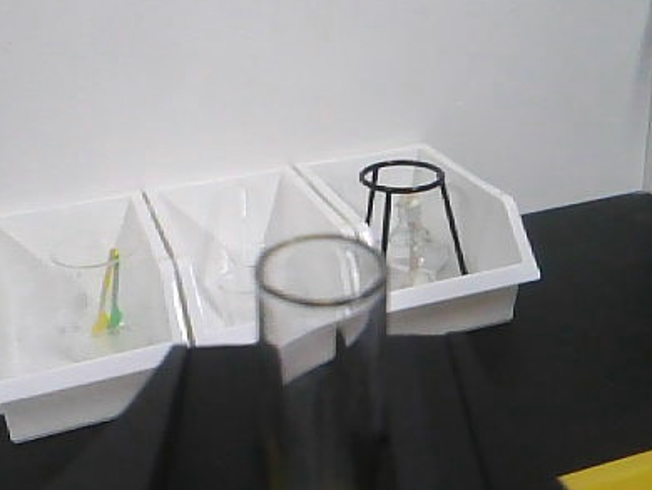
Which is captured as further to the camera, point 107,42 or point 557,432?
point 107,42

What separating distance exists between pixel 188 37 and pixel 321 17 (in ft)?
0.45

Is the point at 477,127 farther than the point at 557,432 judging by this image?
Yes

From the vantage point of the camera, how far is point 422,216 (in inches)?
31.43

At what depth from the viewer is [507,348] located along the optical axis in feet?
2.40

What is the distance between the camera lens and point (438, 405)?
0.10 meters

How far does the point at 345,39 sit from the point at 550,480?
77.7cm

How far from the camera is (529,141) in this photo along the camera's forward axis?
37.84 inches

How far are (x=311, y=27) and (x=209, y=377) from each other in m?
0.74

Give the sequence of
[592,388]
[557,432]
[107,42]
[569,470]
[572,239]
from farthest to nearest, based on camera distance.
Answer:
[572,239] > [107,42] > [592,388] > [557,432] > [569,470]

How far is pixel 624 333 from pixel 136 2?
1.742ft

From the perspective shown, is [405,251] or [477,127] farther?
[477,127]

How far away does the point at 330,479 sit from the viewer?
0.10 m

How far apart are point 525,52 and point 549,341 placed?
1.136 ft

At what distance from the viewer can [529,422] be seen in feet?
2.09

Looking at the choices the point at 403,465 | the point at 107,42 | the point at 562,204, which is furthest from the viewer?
the point at 562,204

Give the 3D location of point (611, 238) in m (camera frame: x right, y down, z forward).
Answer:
(0.316, -0.008, 0.926)

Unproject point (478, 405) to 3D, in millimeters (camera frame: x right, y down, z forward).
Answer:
(18, 19, 100)

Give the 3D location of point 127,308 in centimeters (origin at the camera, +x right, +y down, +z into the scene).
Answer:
(-17.8, 5.7, 74.4)

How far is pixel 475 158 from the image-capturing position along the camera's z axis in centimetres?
94.3

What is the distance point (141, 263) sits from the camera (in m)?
0.71

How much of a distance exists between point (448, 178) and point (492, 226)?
8.5 cm

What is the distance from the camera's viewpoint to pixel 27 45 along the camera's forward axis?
2.374ft
